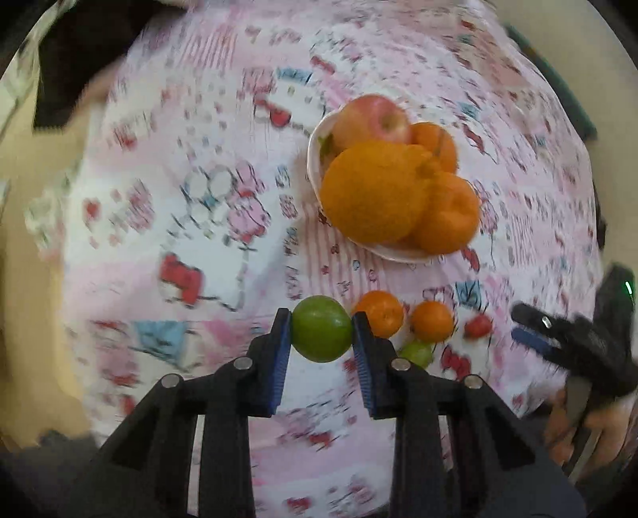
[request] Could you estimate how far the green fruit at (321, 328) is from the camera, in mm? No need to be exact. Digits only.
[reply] 114
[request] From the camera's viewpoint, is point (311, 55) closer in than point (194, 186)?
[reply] No
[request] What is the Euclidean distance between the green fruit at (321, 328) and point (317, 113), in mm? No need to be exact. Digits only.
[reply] 258
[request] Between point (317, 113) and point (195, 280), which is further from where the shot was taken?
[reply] point (317, 113)
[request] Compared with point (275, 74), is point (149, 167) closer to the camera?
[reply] Yes
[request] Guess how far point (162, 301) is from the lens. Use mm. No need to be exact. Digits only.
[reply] 166
